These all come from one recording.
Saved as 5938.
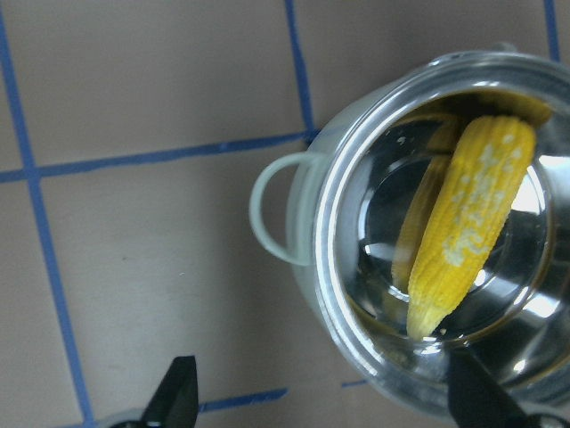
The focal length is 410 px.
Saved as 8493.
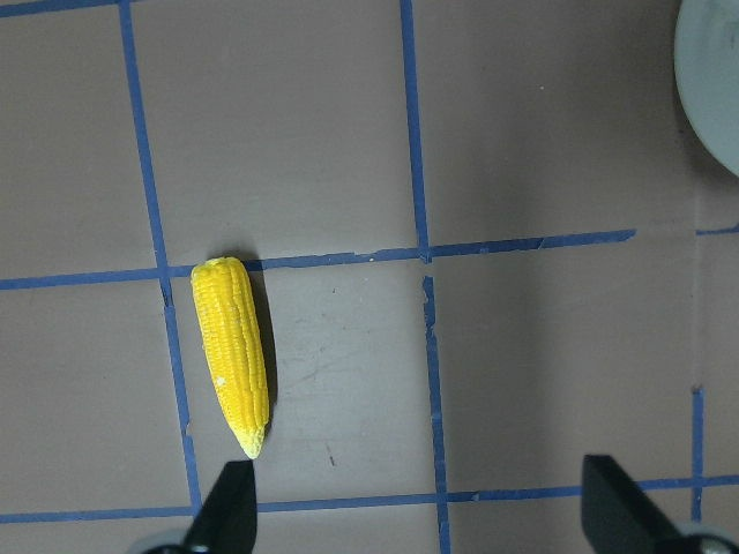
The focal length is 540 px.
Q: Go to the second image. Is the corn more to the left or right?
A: Left.
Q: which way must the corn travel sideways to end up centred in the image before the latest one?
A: Left.
